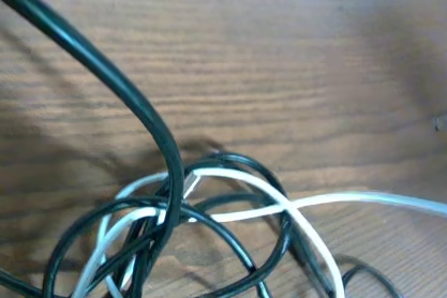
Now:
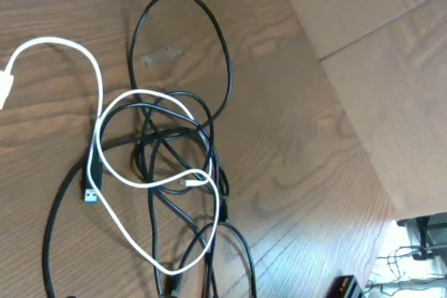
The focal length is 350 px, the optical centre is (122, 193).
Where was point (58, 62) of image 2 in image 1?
[353, 115]
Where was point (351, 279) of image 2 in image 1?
out of view
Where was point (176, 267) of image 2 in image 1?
out of view
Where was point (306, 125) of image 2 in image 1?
out of view
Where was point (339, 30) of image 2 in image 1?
out of view
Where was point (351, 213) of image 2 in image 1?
out of view
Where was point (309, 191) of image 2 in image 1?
out of view
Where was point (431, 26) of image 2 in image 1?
out of view
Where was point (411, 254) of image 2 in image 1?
out of view
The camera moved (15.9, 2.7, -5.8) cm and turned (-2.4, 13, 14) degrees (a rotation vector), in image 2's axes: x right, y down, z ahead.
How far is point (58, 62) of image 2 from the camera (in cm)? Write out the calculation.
Same point in image 1: (353, 115)
Lens distortion: small
With the camera's turn undone = (353, 115) rotated by (2.4, -13, -14) degrees = (231, 69)
Disparity in x = 231 - 58 = 173 px
Pixels from centre = 231 - 122 = 109 px
Depth = (focal length * move right - pixels from centre * move ahead) / disparity = (350 * 15.9 - 109 * (-5.8)) / 173 = (5565 - (-632.2)) / 173 = 6197.2 / 173 = 35.8 cm
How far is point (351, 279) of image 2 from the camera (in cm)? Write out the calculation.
Same point in image 1: out of view, so can't triangulate
Estimated depth ≈ 54.9 cm
